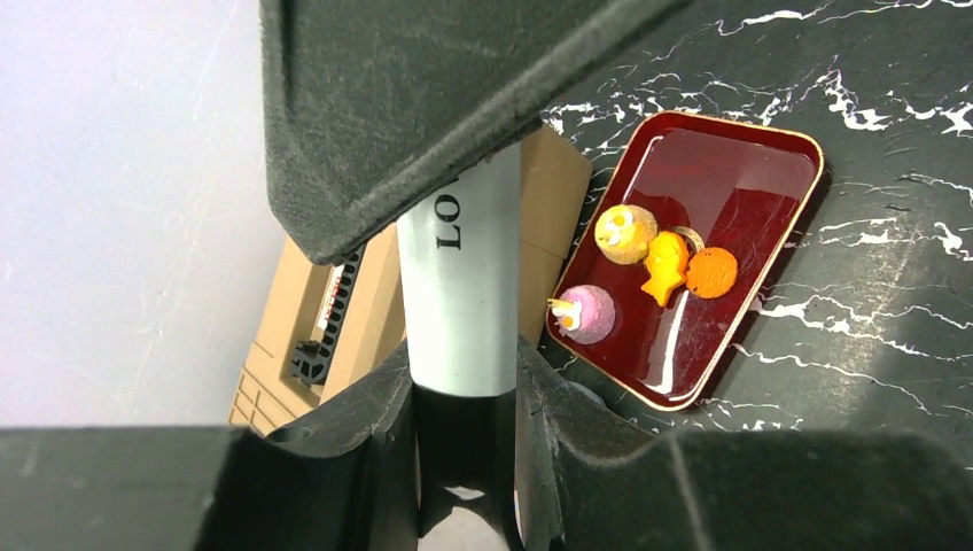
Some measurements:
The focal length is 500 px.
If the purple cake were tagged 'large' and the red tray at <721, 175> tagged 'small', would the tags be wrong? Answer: yes
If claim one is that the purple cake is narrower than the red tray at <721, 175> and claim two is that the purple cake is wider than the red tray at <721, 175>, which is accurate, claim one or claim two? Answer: claim one
